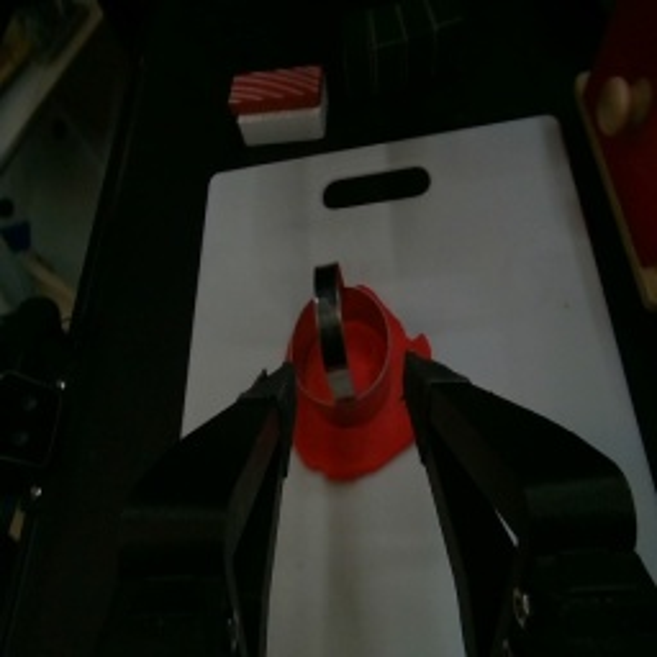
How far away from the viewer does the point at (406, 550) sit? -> 23.1 cm.
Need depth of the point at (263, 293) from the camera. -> 33.4 cm.
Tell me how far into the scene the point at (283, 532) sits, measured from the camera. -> 25.0 cm.
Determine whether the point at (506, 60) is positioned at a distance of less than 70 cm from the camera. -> Yes.
